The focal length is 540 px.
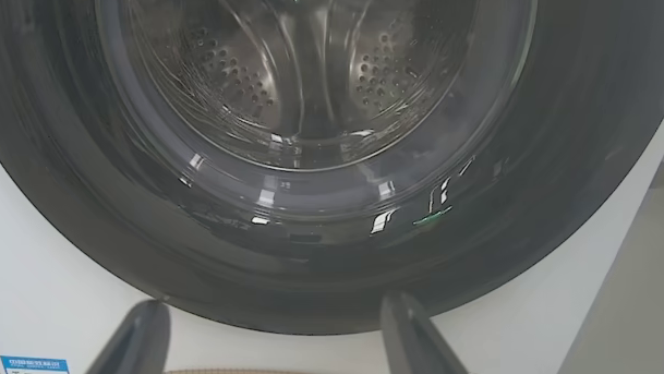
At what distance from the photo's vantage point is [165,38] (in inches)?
15.99

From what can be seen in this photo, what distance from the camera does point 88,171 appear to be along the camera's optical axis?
0.386 meters

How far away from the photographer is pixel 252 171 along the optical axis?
0.460m

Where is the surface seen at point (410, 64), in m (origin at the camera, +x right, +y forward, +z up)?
(0.063, 0.448, 0.098)

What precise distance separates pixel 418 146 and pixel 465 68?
71 millimetres

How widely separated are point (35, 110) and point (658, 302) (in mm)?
957

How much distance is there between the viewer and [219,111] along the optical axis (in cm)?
44.6

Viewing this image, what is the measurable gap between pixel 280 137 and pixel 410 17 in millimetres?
142

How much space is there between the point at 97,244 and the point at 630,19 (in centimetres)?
40.3

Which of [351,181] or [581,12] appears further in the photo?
[351,181]

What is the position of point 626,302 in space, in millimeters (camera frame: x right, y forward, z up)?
(479, 904, -190)

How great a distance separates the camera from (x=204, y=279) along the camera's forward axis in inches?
16.90

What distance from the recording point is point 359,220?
0.443 metres

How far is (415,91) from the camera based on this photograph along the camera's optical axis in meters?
0.456

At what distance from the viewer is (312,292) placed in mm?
442

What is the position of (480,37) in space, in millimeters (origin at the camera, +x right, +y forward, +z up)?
(110, 417, 111)

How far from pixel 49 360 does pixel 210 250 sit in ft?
0.750

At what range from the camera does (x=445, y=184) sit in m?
0.437

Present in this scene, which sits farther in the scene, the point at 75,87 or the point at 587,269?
the point at 587,269

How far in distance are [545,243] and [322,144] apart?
195 millimetres

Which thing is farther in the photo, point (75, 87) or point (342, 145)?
point (342, 145)
